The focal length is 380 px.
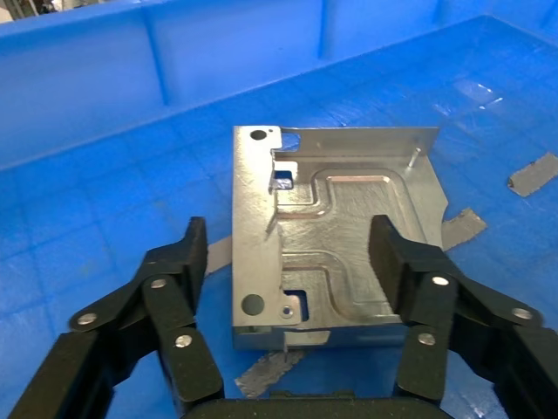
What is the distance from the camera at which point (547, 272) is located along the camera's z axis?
27.0cm

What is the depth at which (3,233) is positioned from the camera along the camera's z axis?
0.274m

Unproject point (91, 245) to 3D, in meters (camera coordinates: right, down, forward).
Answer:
(-0.136, 0.026, 0.268)

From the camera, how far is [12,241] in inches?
10.62

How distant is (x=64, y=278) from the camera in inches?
9.83

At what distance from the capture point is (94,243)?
0.884ft

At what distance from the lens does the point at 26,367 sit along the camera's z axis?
21.1cm

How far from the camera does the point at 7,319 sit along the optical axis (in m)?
0.229

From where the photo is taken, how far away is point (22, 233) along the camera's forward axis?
27.5 cm

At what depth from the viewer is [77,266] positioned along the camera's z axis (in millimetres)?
256
